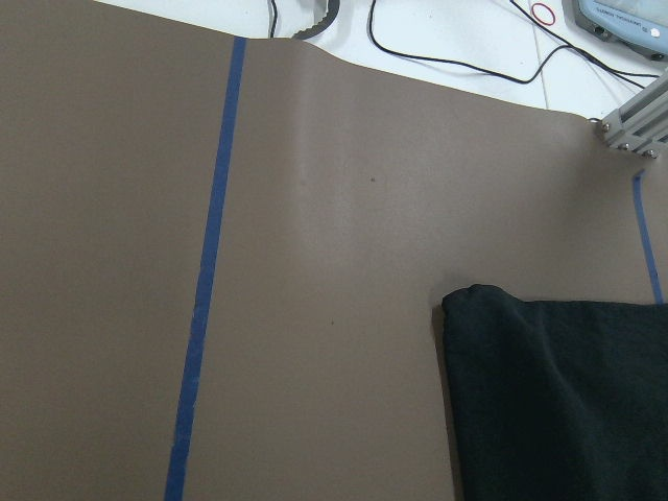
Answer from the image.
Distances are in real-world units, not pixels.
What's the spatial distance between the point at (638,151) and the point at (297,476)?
45.1 centimeters
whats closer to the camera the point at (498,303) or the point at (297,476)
the point at (297,476)
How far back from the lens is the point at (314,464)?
30.6 centimeters
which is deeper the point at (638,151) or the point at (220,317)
the point at (638,151)
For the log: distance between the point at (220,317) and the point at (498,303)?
20.5 centimeters
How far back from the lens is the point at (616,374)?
38.8 centimeters
